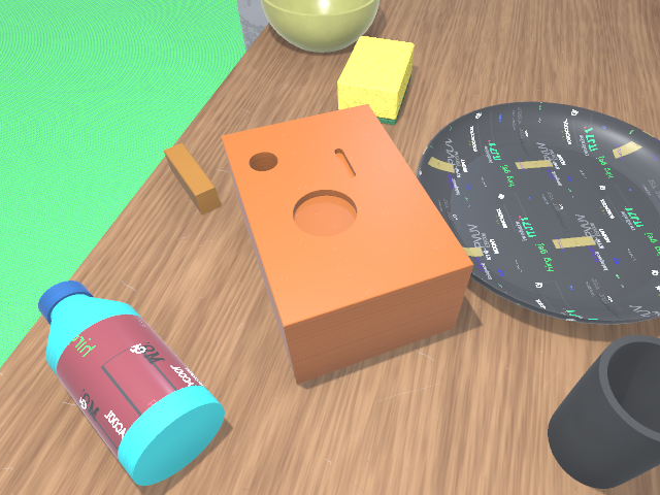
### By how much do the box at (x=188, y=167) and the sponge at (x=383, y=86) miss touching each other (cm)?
16 cm

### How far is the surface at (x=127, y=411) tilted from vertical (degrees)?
70 deg

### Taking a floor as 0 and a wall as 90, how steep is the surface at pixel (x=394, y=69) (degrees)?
0 deg

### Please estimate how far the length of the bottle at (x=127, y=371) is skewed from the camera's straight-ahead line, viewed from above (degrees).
41 deg

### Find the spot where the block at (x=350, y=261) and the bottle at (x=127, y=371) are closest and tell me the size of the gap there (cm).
5 cm

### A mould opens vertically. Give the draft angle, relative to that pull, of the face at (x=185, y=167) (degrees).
89 deg

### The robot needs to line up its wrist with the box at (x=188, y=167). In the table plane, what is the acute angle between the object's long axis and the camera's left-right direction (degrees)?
57 deg

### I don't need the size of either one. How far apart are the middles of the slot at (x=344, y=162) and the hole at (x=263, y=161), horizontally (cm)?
6 cm

